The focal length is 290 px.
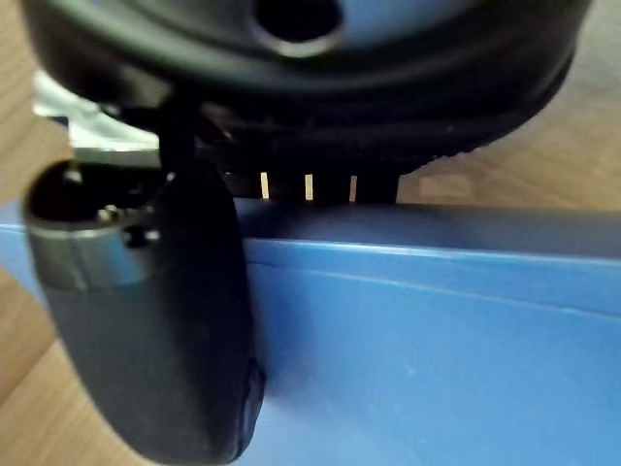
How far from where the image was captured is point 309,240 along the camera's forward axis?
0.064m

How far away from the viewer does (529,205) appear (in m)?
0.159

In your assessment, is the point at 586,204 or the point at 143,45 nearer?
the point at 143,45

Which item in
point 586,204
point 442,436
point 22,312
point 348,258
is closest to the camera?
point 348,258

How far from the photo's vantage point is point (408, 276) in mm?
60

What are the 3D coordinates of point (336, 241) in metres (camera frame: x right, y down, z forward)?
(0.004, 0.001, 0.062)

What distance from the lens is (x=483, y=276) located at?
5.7 centimetres

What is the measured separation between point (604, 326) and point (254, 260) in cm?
7.3

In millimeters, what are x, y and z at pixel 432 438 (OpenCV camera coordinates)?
(35, 60, 87)

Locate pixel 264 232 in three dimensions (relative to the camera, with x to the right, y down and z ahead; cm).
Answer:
(-1.2, -0.1, 6.8)

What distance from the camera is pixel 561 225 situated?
62mm

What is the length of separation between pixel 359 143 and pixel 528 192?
142mm

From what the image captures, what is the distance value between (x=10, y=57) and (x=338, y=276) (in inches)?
10.89

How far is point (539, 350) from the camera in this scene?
0.062m

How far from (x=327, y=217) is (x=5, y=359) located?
38.7 centimetres

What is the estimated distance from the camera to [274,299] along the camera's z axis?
0.242 ft

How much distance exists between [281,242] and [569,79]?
5.68 inches

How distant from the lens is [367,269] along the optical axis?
62mm

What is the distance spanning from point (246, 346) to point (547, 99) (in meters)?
0.086

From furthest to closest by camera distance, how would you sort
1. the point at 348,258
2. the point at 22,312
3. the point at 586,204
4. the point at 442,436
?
the point at 22,312, the point at 586,204, the point at 442,436, the point at 348,258

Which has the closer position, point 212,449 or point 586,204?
point 212,449

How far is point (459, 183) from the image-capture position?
175mm
